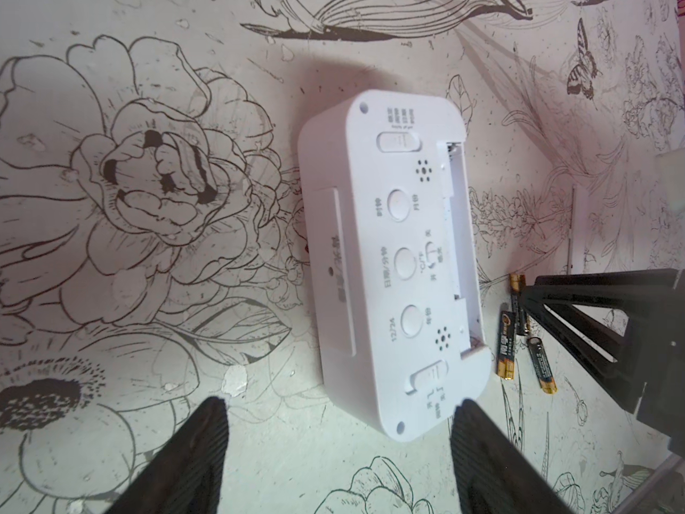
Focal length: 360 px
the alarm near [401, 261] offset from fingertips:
2.4 centimetres right, 0.5 centimetres up, 6.3 centimetres forward
